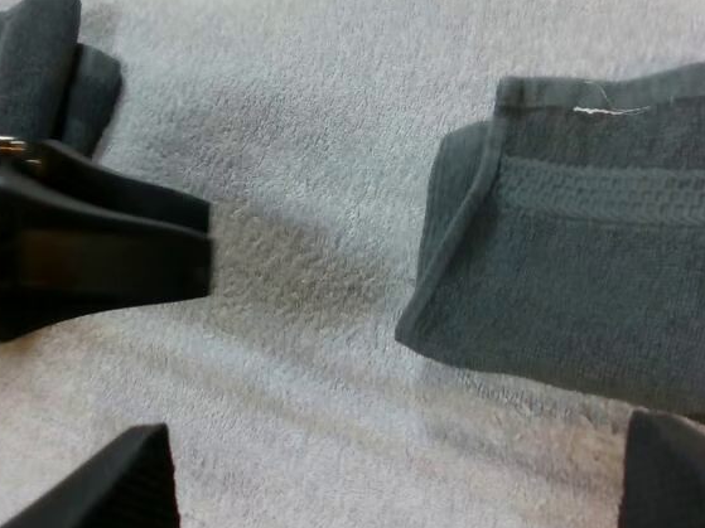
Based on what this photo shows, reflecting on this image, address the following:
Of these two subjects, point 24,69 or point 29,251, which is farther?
point 24,69

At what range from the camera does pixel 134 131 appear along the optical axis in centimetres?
51.5

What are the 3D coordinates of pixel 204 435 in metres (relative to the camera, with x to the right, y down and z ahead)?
(-0.081, 0.095, 0.421)

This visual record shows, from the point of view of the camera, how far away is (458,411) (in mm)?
367

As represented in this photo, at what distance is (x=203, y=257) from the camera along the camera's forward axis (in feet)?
0.93

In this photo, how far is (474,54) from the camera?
0.43 metres

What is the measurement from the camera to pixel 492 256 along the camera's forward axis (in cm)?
38.3

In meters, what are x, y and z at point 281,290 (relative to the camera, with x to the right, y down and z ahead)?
(-0.040, 0.015, 0.430)

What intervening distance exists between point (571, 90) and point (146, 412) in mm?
292

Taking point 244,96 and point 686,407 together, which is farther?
point 244,96

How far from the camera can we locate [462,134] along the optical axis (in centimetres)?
41.3

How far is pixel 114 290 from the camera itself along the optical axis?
26.4 cm

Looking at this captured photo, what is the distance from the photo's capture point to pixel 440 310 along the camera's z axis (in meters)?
0.39

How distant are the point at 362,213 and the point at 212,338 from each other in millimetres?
112

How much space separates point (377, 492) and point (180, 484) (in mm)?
116

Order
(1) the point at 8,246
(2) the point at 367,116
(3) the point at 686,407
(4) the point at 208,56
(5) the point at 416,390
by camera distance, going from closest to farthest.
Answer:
1. (1) the point at 8,246
2. (3) the point at 686,407
3. (5) the point at 416,390
4. (2) the point at 367,116
5. (4) the point at 208,56

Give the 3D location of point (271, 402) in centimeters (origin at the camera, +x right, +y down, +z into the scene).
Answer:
(-4.3, 7.5, 41.0)

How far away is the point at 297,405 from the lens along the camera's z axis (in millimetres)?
404

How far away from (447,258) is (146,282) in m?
0.17

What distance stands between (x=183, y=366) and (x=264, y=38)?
0.21 metres

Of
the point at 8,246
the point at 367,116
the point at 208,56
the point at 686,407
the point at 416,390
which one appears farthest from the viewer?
the point at 208,56

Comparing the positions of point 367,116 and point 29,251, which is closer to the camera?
point 29,251

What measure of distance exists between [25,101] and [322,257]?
0.687 ft
